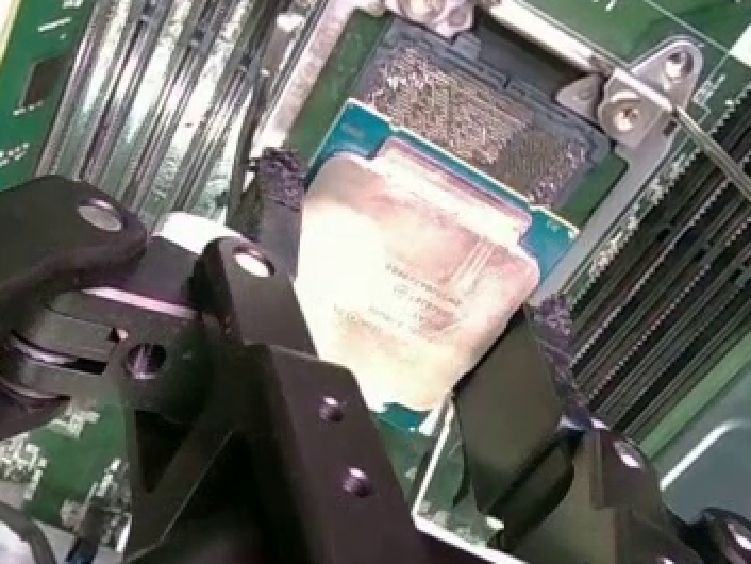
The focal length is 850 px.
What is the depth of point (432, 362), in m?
0.153
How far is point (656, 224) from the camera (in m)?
0.180
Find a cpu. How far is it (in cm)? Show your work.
Location: (424, 305)
Opposite edges: (303, 214), (502, 333)
Span in the image = √((502 − 303)² + (333 − 214)²) = 232 px
Physical span ≈ 4.1 cm
Distance = focal length × physical span / span in the image = 850 × 4.1 / 232 = 15.0 cm
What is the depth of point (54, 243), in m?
0.095
